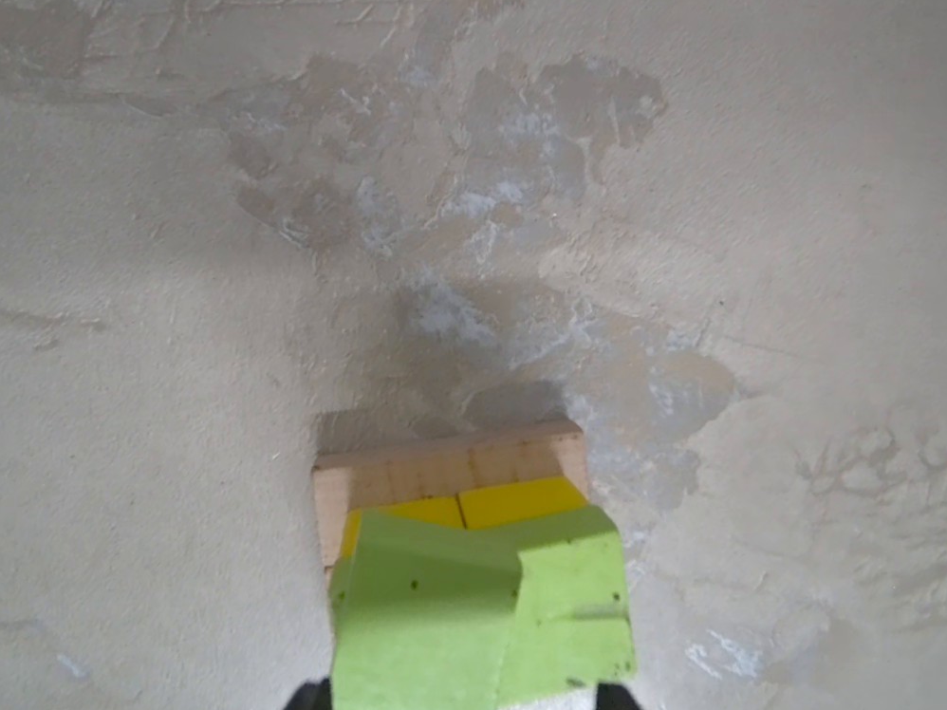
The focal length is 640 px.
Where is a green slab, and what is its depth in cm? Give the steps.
Pixel: (427, 591)
Endpoints: (335, 619), (507, 644)
Size in the image = sqrt((507 - 335)^2 + (644 - 619)^2) = 174 px
Real size: about 3.0 cm
Distance = focal length * real size / size in the image = 640 * 3.0 / 174 = 11.0 cm
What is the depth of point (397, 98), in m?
0.184
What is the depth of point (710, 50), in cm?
19.3
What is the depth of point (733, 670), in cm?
19.9
